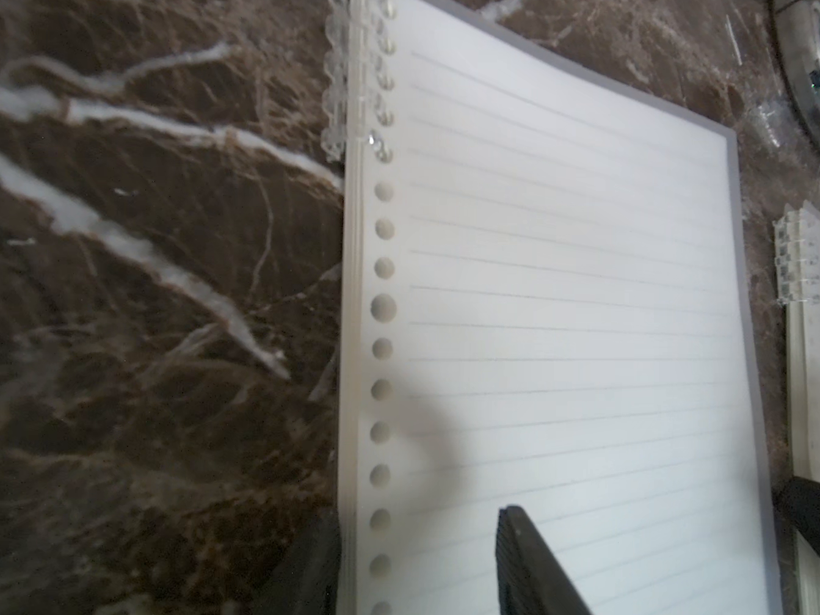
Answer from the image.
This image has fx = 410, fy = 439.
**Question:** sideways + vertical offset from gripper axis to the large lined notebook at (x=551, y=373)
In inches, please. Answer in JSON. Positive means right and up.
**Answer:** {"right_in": 1.7, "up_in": 0.4}

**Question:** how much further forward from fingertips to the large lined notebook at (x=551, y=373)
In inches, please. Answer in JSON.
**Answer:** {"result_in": 1.7}

